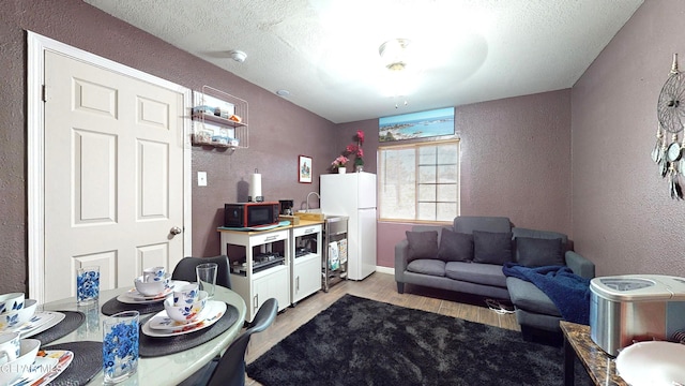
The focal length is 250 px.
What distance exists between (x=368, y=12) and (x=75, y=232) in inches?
96.6

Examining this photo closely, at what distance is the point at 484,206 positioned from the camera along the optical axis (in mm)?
3473

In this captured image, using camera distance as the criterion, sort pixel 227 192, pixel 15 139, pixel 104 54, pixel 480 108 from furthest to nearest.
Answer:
pixel 480 108
pixel 227 192
pixel 104 54
pixel 15 139

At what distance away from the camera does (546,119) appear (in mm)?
3127

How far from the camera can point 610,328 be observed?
3.34 feet

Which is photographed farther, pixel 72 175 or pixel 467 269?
pixel 467 269

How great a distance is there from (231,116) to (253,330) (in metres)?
2.26

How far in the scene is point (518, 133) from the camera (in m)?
3.28

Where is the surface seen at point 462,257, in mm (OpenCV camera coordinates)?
(1495, 804, 3127)

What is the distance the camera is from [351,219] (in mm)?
3711

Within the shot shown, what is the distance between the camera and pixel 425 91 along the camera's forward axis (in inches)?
122

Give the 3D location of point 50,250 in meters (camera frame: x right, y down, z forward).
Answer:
(-1.82, 0.36, 1.57)

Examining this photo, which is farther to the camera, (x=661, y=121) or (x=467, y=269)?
(x=467, y=269)

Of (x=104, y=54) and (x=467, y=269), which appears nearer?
(x=104, y=54)

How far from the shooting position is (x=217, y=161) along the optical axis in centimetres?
254

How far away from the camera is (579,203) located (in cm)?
276

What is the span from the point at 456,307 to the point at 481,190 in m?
1.61

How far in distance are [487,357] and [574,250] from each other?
1974 millimetres

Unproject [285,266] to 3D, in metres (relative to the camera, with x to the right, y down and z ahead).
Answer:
(-0.62, 0.79, 2.72)

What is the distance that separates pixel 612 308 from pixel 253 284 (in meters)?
2.35

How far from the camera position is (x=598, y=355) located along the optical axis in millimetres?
1036

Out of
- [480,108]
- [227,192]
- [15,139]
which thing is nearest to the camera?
[15,139]

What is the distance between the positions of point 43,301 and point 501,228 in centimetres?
423
